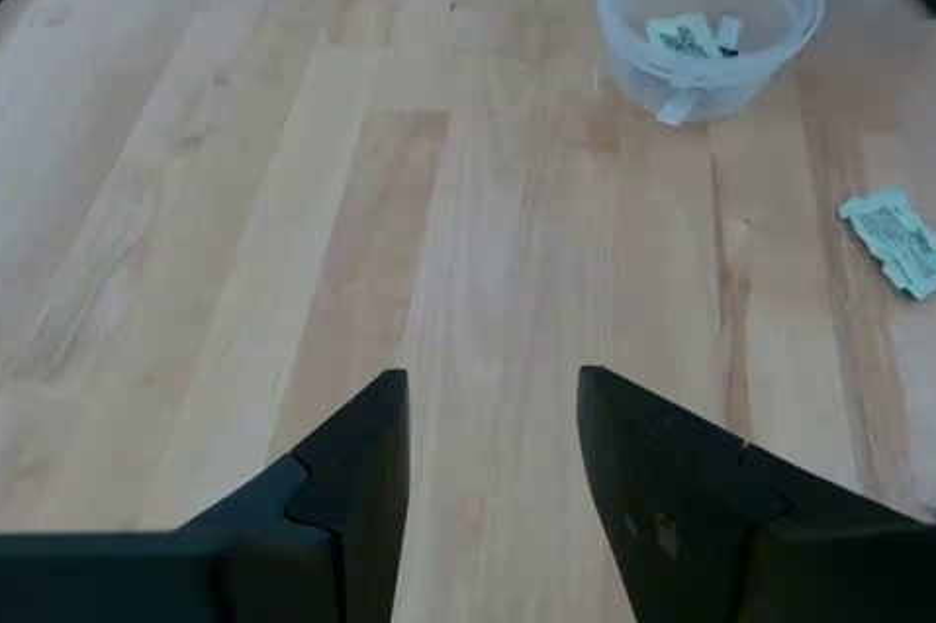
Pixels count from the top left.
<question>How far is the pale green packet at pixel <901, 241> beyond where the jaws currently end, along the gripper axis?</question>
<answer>179 mm</answer>
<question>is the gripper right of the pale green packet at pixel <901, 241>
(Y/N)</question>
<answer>N</answer>
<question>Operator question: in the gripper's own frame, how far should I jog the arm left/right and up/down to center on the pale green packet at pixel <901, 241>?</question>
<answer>right: 204 mm, down: 27 mm</answer>
